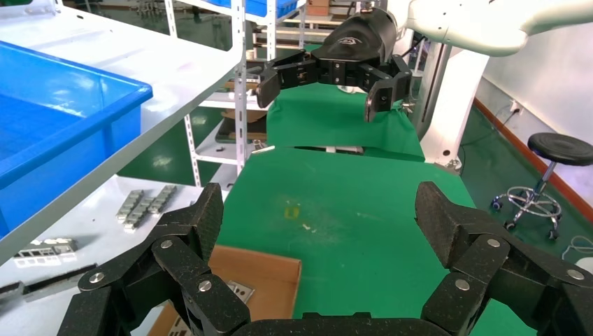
Prompt: If I'm looking through this camera, how far away is the spot at pixel <89, 177>? In mm, please. Number only.
Response: 312

Prompt: Is the box located at <259, 273> less than 300 mm away from where the picture was taken?
Response: no

Prompt: Next: the spot at pixel <422, 108> or the spot at pixel <88, 105>, which is closer to the camera?
Response: spot at pixel <88, 105>

